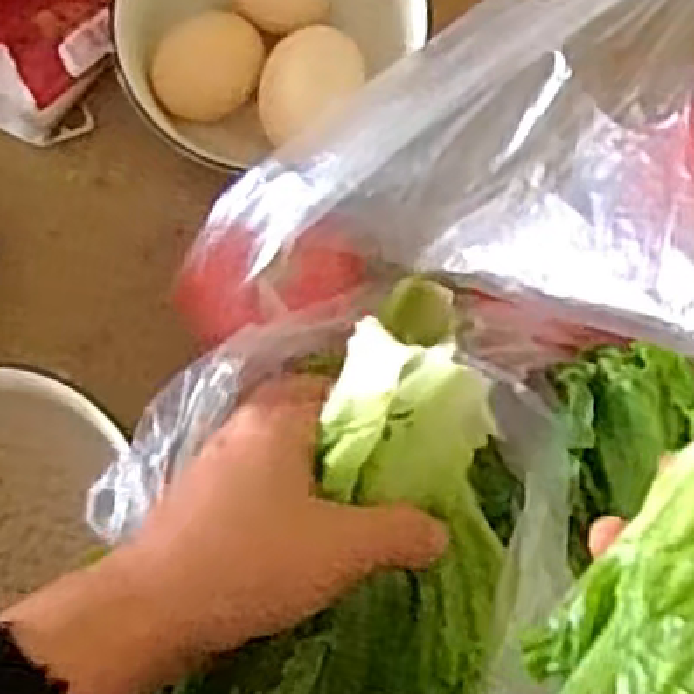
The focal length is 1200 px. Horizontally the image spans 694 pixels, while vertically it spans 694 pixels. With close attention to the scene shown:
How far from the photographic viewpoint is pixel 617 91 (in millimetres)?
404

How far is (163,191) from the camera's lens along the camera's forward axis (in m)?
0.54

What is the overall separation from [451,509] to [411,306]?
0.10 meters

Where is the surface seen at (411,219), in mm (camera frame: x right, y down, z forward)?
(23, -47, 436)

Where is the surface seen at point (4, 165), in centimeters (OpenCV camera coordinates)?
(-15.3, -8.1, 52.4)

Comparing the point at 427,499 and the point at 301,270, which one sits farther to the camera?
the point at 301,270

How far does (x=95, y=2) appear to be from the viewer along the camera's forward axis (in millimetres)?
497

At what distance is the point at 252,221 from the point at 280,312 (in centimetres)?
3.6

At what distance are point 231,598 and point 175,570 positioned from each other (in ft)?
0.06

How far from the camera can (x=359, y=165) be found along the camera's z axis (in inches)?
16.88

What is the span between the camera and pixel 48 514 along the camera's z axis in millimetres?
463

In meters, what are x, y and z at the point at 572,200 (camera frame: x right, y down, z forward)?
(0.078, -0.051, 0.420)

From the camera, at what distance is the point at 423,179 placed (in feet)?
1.39

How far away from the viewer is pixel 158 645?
1.061 feet

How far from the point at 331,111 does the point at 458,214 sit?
0.213 ft

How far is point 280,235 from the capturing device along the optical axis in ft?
1.44

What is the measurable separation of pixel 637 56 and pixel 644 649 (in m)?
0.20

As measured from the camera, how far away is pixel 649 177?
40.5 centimetres

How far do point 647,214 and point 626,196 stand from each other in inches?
0.42
